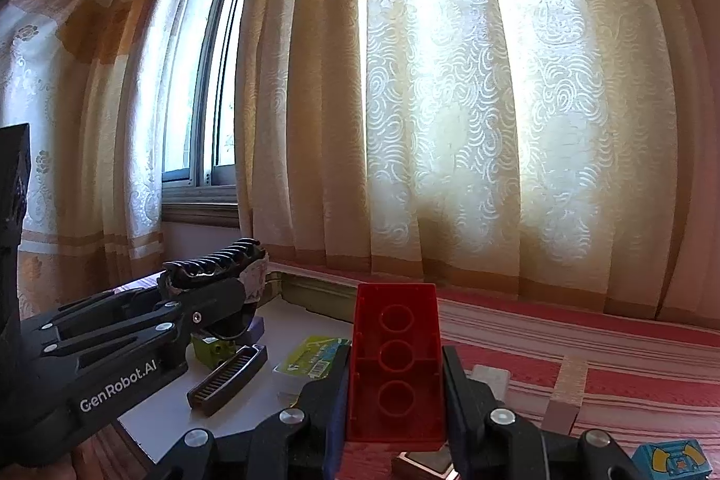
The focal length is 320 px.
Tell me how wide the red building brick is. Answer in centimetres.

3.1 centimetres

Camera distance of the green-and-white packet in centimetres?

26.1 centimetres

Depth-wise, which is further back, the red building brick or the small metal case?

the small metal case

